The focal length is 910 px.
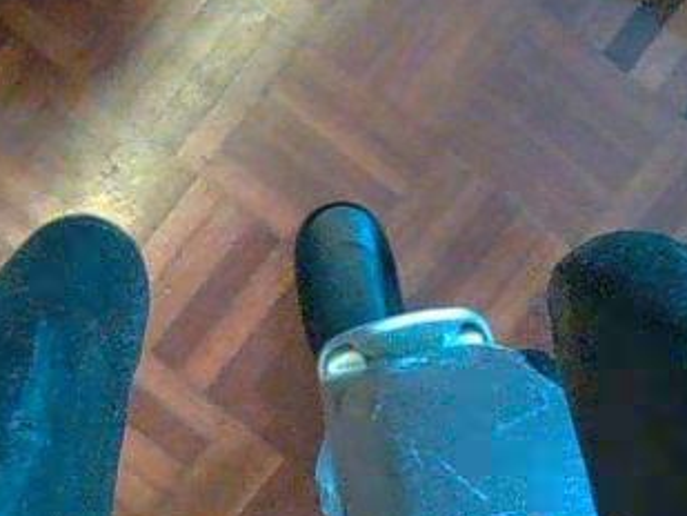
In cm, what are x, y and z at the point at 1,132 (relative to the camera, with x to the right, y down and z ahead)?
(-25.2, -9.2, 63.6)

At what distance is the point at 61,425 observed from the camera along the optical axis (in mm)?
66

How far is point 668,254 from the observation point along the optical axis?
3.63 inches

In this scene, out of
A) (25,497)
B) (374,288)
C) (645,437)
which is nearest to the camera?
(25,497)

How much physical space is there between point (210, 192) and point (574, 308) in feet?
1.85

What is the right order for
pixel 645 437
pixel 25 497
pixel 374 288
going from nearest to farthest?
pixel 25 497, pixel 645 437, pixel 374 288

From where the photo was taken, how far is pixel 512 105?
2.166 feet

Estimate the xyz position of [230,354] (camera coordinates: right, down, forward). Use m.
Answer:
(-0.085, 0.070, 0.652)

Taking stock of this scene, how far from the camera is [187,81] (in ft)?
2.11

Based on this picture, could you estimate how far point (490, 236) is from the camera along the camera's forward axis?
26.06 inches

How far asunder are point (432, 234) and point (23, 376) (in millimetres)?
600

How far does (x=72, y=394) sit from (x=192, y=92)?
1.960 ft

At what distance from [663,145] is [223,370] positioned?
361 millimetres

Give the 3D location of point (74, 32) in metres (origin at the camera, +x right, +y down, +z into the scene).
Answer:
(-0.198, -0.165, 0.637)

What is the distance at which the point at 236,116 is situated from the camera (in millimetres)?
647

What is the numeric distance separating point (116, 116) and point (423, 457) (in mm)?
513

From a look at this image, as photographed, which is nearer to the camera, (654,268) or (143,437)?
(654,268)

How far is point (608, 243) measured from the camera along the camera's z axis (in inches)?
3.87

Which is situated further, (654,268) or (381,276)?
(381,276)

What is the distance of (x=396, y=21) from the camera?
0.65 m

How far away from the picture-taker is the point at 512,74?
0.66 m

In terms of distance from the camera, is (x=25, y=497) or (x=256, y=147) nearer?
(x=25, y=497)
